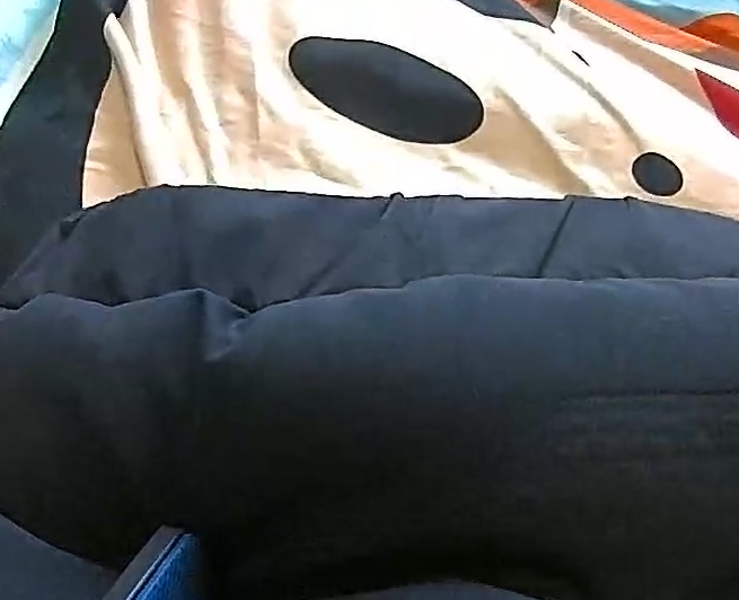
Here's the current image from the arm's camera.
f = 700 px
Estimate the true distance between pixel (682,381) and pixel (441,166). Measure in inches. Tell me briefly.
Just about 9.7 inches.
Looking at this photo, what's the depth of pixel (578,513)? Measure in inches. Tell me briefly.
I'd estimate 4.2 inches.
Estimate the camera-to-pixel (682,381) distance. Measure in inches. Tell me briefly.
That's 4.3 inches.
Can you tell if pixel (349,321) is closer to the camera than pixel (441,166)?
yes
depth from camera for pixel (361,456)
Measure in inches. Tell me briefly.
It's 4.4 inches away.
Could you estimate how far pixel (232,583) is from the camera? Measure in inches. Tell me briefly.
Depth: 4.8 inches.
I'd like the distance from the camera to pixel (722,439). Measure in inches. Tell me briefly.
4.1 inches from the camera.
